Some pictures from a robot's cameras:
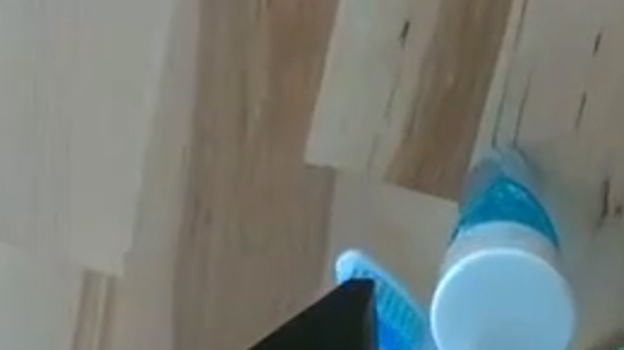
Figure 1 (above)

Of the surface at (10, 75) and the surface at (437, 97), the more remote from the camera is the surface at (10, 75).
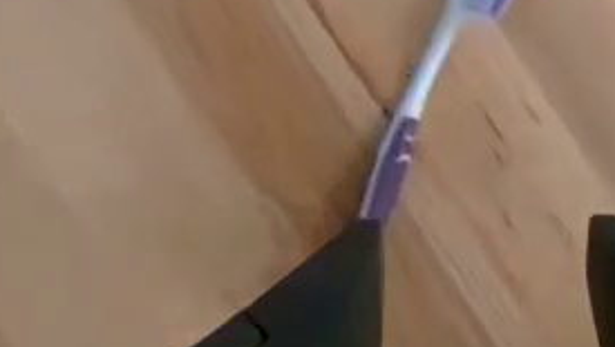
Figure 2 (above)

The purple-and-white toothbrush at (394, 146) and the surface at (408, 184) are 1.3 cm apart.
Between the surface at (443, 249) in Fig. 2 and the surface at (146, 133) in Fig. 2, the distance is 9.4 cm.
